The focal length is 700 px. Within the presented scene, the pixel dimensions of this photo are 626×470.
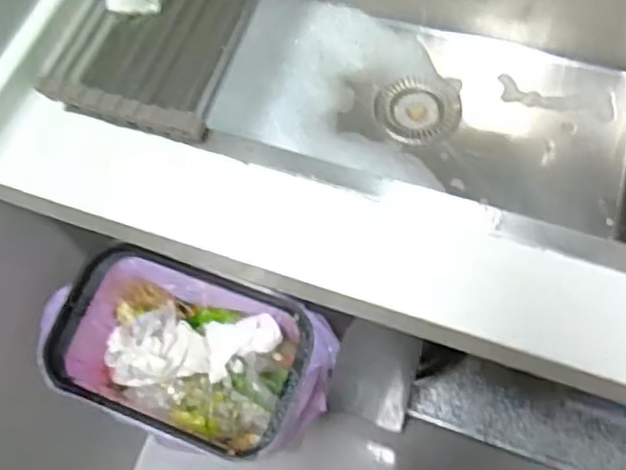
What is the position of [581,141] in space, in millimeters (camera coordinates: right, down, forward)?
(323, -113, 831)

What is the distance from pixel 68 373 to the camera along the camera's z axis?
0.703 m

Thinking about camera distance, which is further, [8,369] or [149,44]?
[8,369]

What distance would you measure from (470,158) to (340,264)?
25.4 centimetres

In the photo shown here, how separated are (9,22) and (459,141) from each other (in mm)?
520

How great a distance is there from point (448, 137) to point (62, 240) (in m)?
0.487

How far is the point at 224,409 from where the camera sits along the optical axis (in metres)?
0.754

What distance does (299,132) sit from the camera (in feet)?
2.809

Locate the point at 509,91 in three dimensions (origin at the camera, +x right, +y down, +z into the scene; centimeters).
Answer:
(25.2, -18.4, 88.1)

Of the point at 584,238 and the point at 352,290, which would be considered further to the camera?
the point at 352,290

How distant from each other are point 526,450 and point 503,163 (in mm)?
529

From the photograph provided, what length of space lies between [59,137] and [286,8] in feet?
1.253

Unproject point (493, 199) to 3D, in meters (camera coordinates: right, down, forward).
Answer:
(0.210, -0.042, 0.809)

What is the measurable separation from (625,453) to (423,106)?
0.665 m

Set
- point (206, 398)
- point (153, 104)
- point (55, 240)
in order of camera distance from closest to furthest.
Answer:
point (153, 104)
point (206, 398)
point (55, 240)

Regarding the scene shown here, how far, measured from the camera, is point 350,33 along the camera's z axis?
3.011ft

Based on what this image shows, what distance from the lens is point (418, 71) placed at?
903mm

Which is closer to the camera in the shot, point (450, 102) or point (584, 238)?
point (584, 238)

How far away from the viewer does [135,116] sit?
25.27 inches

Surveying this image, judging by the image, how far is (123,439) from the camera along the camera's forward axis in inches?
47.86

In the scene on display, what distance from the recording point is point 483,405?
45.63 inches

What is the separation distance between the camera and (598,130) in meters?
0.832

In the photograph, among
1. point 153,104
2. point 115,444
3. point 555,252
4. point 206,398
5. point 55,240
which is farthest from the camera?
point 115,444
